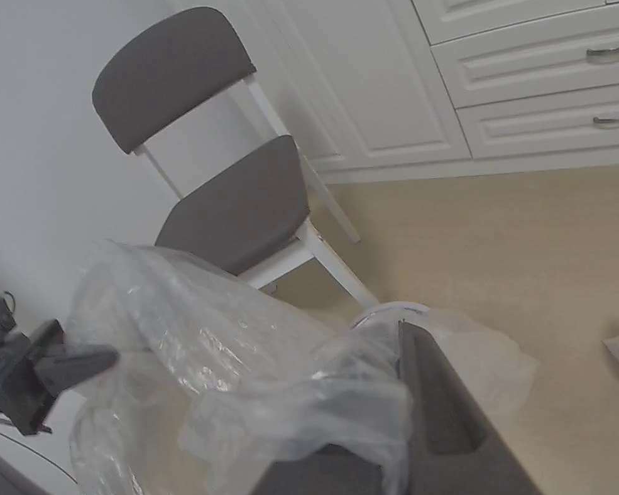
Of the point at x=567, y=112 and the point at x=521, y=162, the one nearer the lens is the point at x=567, y=112.
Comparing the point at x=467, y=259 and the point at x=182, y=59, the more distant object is the point at x=467, y=259.
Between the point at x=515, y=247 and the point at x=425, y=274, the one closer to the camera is the point at x=515, y=247.
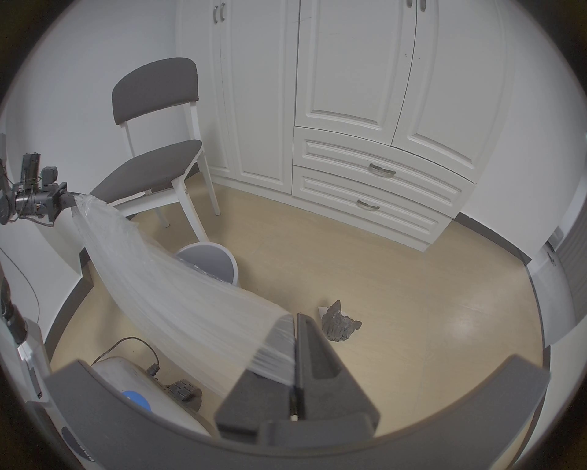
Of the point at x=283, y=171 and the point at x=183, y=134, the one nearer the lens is the point at x=283, y=171.
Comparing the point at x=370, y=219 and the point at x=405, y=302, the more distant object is the point at x=370, y=219.
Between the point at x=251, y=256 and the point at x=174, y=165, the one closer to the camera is the point at x=174, y=165.
